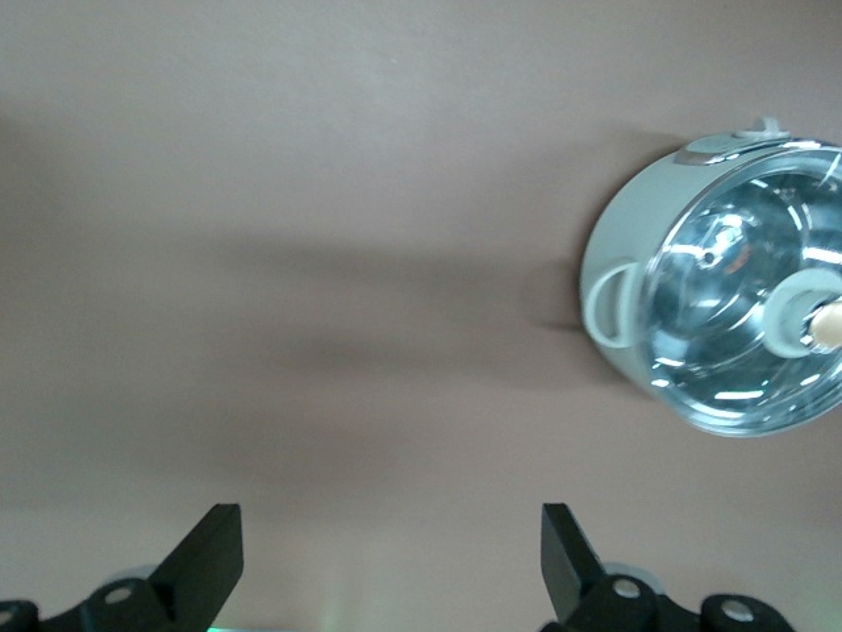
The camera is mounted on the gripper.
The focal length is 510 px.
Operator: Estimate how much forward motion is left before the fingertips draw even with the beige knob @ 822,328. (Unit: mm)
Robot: 192mm
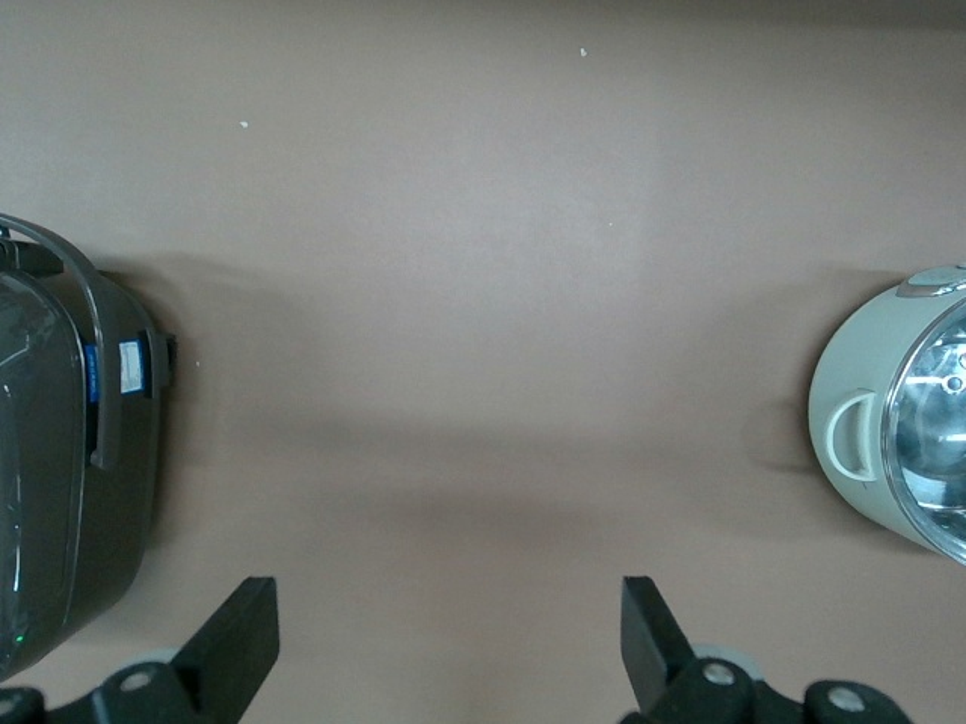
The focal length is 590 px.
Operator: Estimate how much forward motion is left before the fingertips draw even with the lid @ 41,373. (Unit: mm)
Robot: 286mm
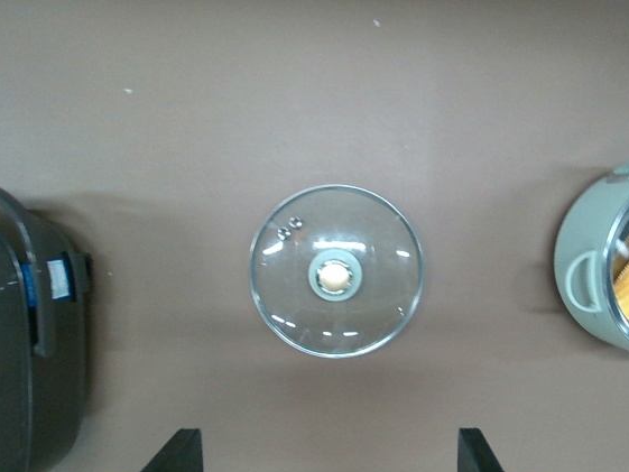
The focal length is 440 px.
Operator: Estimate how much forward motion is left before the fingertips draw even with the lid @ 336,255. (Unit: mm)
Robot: 424mm
